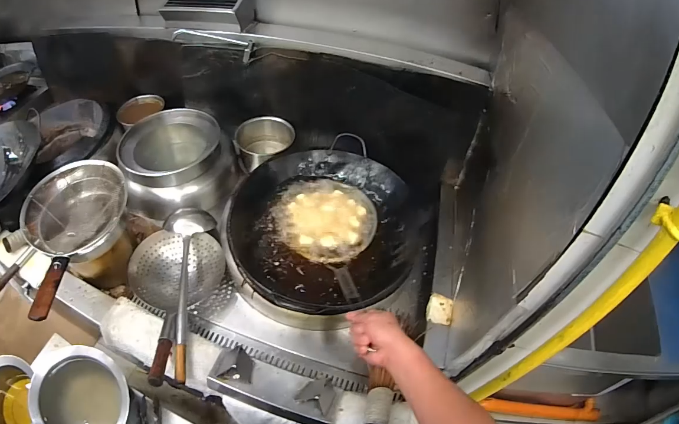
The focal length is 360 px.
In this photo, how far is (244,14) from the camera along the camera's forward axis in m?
0.897

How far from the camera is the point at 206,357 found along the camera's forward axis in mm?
644

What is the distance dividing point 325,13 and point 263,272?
733 mm

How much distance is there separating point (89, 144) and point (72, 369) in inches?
26.27

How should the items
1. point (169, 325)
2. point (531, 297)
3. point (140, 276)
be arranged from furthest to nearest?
point (140, 276) → point (169, 325) → point (531, 297)

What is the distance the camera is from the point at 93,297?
68.2cm

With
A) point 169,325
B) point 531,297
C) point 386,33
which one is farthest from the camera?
point 386,33

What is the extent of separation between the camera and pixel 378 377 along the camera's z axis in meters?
0.642

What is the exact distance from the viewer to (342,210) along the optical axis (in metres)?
0.879

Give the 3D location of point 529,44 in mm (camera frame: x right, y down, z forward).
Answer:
(370, -299, 557)

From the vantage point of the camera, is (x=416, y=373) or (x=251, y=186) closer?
(x=416, y=373)

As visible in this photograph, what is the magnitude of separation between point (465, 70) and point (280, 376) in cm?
86.2

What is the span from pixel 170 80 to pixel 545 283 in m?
1.138

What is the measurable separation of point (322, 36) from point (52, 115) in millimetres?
1041

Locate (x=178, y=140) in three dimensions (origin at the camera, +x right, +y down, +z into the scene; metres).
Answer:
(-0.491, -0.222, 1.026)

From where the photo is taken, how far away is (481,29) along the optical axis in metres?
0.866

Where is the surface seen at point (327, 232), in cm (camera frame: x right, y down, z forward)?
(-2.8, 4.6, 83.1)

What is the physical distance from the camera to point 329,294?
73.8cm

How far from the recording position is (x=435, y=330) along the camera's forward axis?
2.521ft

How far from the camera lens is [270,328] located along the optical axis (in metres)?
0.793

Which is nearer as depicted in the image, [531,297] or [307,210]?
[531,297]

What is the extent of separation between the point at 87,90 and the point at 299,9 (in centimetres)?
84.5

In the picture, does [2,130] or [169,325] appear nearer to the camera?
[169,325]
